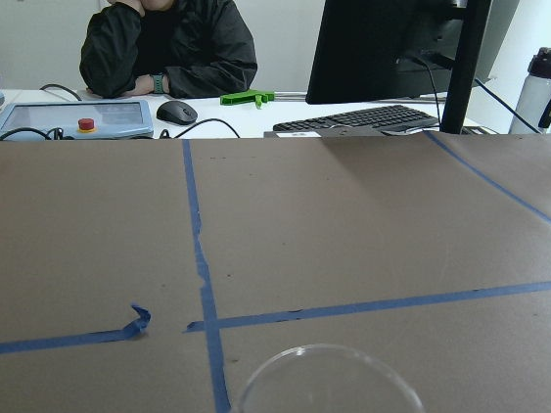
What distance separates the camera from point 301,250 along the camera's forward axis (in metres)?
0.43

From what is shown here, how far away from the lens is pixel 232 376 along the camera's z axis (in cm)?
29.5

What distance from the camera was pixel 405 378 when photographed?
0.994 feet

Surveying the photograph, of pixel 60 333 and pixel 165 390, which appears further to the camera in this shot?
pixel 60 333

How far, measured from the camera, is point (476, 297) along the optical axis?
387mm

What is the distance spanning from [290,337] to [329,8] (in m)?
0.53

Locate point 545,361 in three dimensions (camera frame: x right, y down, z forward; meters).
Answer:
(0.196, 0.113, 0.324)

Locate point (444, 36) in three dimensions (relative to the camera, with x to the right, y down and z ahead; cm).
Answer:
(31.3, -31.4, 83.3)

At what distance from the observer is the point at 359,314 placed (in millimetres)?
357

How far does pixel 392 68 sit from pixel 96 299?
65.5 cm

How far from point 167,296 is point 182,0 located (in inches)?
44.88

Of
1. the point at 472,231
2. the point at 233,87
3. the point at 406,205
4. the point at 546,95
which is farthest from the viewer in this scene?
the point at 233,87

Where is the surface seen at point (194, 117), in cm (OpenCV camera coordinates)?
(-18.9, -20.6, 105.7)

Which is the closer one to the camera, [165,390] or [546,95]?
[165,390]

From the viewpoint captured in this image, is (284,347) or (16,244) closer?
(284,347)

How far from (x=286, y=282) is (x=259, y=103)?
899 millimetres

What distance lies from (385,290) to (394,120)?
0.80 metres

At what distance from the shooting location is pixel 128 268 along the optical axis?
390 mm

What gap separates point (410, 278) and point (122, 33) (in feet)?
3.51

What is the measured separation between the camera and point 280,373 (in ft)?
0.98

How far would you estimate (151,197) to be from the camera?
0.51 m

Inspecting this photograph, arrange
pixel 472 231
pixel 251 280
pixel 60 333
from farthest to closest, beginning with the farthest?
pixel 472 231
pixel 251 280
pixel 60 333

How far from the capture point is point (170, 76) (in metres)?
1.22
